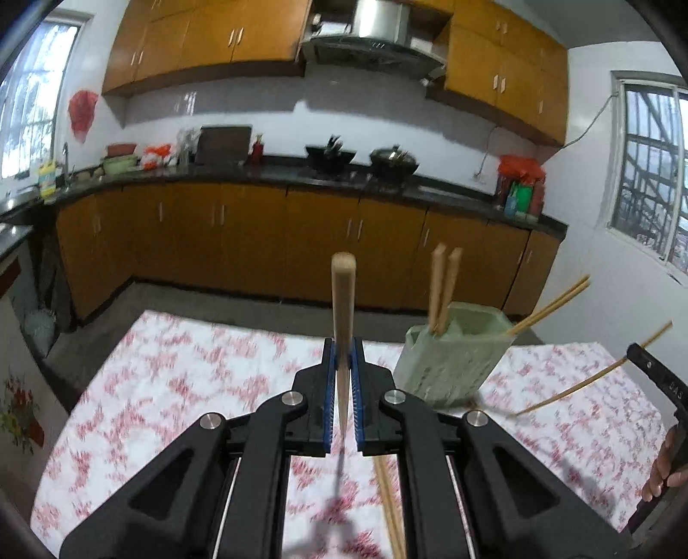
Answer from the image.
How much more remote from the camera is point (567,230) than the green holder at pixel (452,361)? 1.124 m
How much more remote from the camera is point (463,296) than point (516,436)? 1.354 m
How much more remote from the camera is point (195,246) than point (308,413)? 1.332 m
